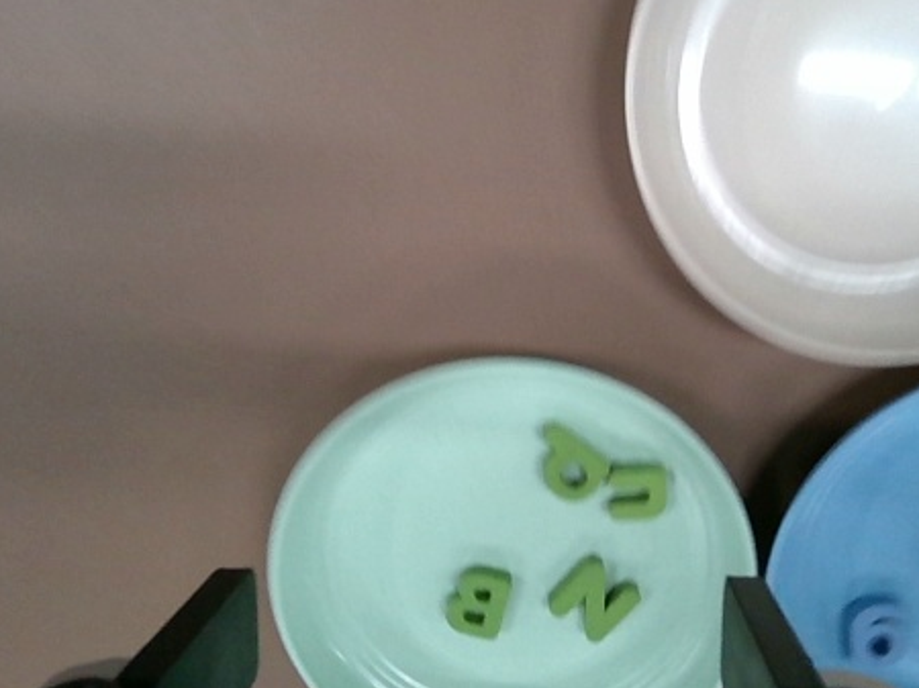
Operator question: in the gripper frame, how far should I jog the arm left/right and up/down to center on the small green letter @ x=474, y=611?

Move 1.9cm to the left and 8.4cm down.

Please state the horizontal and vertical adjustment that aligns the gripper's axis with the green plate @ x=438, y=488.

It's 3.4cm to the left and 2.6cm down in the gripper's frame.

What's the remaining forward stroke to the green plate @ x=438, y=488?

Estimated 16.9cm.

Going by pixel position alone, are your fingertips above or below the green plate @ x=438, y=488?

In the picture, the fingertips are below the green plate @ x=438, y=488.

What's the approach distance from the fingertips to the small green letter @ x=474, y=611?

The small green letter @ x=474, y=611: 17.6cm.

